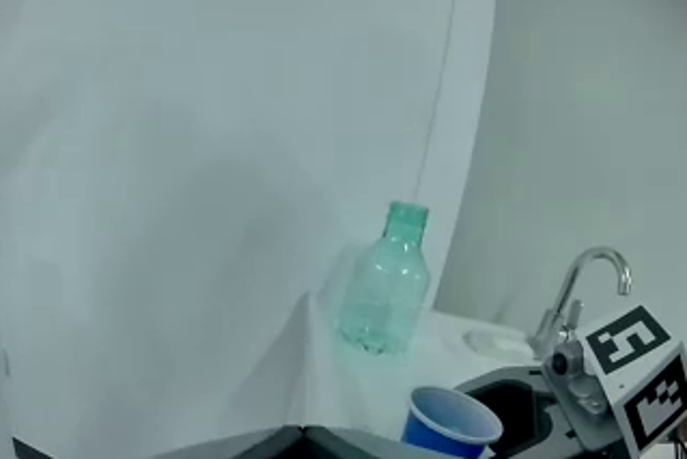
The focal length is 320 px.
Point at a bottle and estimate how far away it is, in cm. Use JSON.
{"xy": [388, 285], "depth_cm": 49.1}
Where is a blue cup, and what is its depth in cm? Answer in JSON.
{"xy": [444, 414], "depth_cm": 23.4}
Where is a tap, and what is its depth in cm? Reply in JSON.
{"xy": [561, 320], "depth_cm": 57.3}
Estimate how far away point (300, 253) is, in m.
0.644
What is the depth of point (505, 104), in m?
0.697
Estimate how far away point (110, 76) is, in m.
0.604
